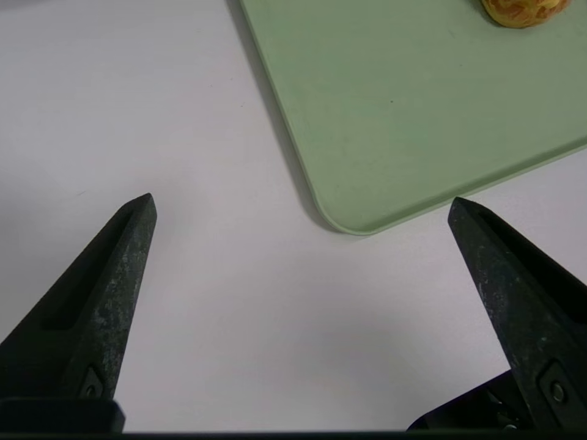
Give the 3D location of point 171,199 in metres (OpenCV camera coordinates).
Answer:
(-0.083, -0.014, 0.262)

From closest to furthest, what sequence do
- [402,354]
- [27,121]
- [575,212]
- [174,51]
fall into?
[27,121] → [174,51] → [402,354] → [575,212]

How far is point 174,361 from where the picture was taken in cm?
25.5

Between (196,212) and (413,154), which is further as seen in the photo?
(413,154)

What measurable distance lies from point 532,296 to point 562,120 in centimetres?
32.2

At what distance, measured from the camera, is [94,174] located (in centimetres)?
25.1

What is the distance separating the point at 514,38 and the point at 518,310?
32.4cm

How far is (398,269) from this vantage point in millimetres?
297

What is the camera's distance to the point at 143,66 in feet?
0.866

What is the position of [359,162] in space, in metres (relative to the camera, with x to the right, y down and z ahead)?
(0.048, -0.042, 0.294)

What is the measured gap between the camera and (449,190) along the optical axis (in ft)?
1.016

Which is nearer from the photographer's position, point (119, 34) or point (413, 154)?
point (119, 34)

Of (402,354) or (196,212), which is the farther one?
(402,354)

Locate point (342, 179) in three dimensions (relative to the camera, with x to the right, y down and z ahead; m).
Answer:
(0.035, -0.029, 0.290)

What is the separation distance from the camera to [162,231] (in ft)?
0.850

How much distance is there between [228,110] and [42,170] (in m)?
0.129

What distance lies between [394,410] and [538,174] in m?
0.221

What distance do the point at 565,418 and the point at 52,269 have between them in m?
0.263

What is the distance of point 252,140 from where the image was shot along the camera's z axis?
0.278 metres

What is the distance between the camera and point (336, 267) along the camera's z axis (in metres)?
0.286

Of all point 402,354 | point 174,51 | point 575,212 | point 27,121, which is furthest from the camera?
point 575,212

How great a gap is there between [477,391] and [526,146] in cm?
19.8

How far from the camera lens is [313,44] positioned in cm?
29.2
